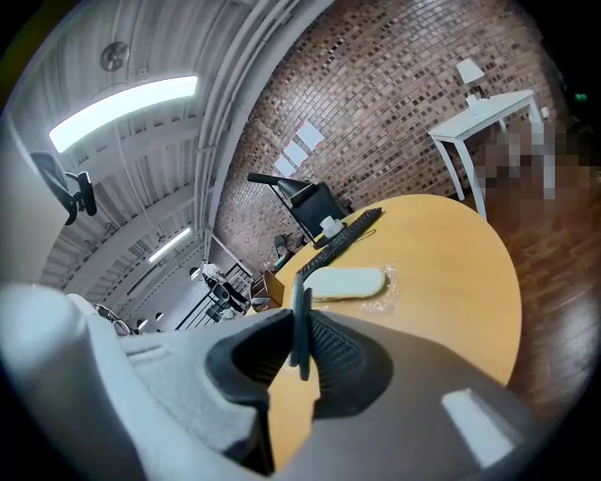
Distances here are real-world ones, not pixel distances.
* **dist pixel [361, 194] to pixel [322, 307]:** 156 centimetres
* **dist pixel [185, 271] to pixel [348, 255]:** 565 centimetres
* **dist pixel [189, 180] to pixel [261, 149]:** 195 centimetres
